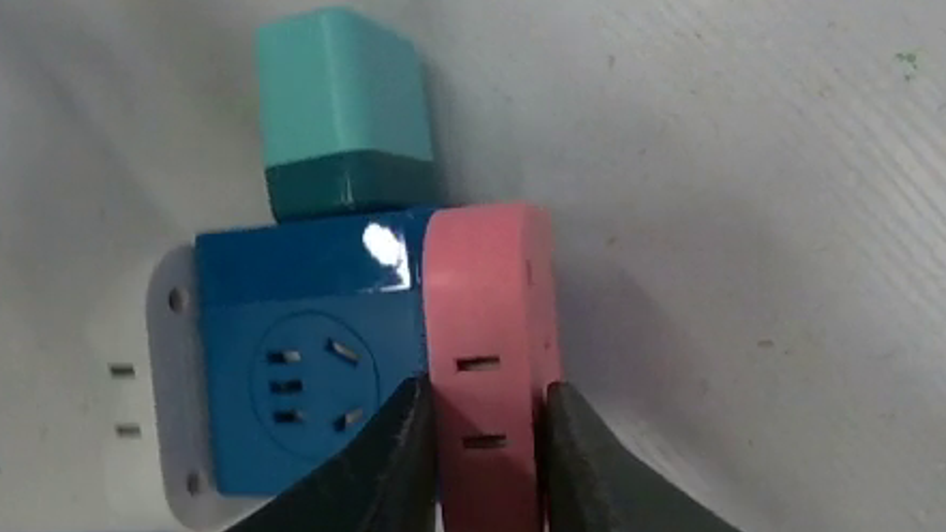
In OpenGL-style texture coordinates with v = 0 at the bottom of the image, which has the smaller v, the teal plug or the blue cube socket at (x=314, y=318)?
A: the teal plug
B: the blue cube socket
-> B
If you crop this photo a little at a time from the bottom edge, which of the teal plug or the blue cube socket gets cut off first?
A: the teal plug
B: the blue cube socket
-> B
